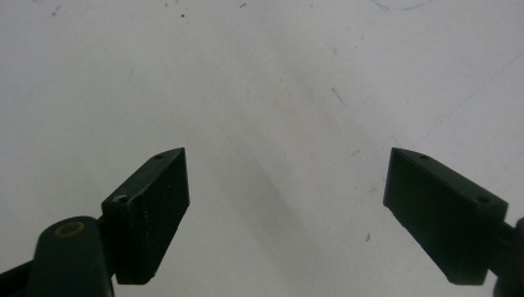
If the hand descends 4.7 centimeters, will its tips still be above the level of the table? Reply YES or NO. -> YES.
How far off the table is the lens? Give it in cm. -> 17.6
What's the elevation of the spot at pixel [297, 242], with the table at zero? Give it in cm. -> 0.0
